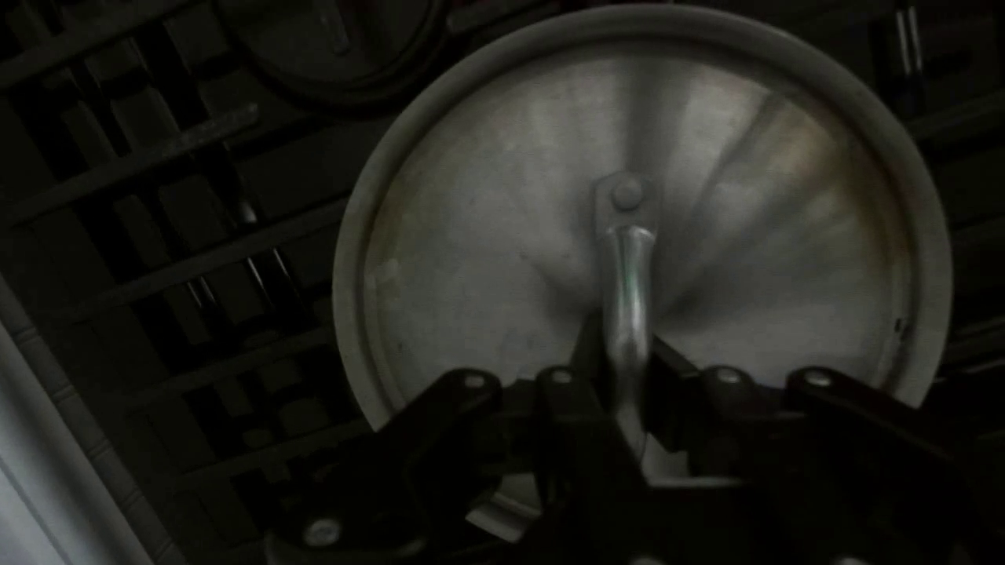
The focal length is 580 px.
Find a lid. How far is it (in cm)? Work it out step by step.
Pixel: (671, 92)
Opposite edges: (344, 221), (937, 198)
Size in the image = sqrt((937 - 344)^2 + (221 - 198)^2) = 593 px
Physical size ≈ 17.7 cm
Distance = focal length * physical size / size in the image = 580 * 17.7 / 593 = 17.3 cm
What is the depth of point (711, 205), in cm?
16.9
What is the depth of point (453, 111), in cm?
18.0
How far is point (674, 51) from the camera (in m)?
0.17
